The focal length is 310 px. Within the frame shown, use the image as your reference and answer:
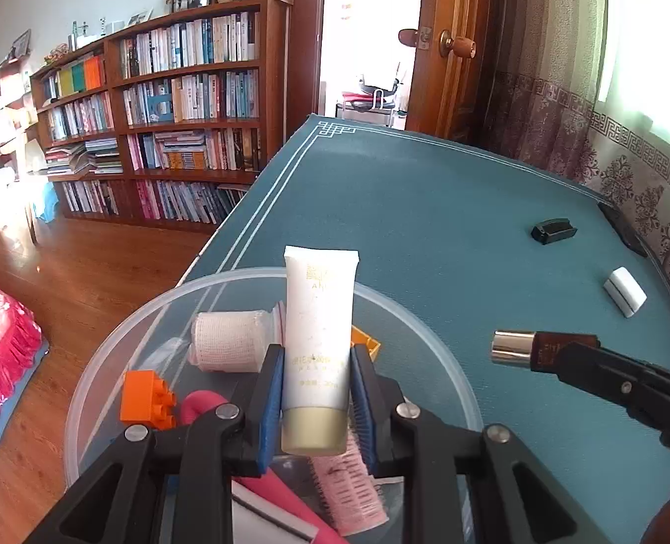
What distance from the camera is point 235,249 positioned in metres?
0.27

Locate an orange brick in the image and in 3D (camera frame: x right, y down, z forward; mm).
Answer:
(146, 400), at (-96, 66, 124)

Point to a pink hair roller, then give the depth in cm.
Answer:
(352, 492), 11.2 cm

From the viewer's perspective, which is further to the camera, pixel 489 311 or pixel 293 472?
pixel 489 311

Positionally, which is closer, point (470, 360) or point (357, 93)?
point (470, 360)

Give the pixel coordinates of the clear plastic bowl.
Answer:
[436,348]

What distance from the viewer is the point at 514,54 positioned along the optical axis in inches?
24.99

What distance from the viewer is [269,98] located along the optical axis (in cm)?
100.6

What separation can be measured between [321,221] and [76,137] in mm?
1782

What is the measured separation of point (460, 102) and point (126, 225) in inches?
68.36

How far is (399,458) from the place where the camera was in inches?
2.59

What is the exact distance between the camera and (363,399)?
0.286 feet

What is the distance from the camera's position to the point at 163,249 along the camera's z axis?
1310mm

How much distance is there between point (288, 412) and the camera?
10.1 cm

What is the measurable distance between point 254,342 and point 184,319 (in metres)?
0.06

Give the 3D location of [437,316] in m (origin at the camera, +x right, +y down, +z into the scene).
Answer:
(0.081, 0.035, 0.230)

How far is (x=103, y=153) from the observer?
1192mm

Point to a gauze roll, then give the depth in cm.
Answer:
[228,341], 15.7 cm

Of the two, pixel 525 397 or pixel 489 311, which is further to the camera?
pixel 489 311

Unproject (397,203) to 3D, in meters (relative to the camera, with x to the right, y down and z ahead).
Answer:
(0.075, -0.081, 0.348)

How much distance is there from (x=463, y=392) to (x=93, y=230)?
1.98m

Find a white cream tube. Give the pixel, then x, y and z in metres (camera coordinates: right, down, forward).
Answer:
[320, 329], at (-0.006, 0.022, 0.114)

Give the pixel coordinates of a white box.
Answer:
[625,291]
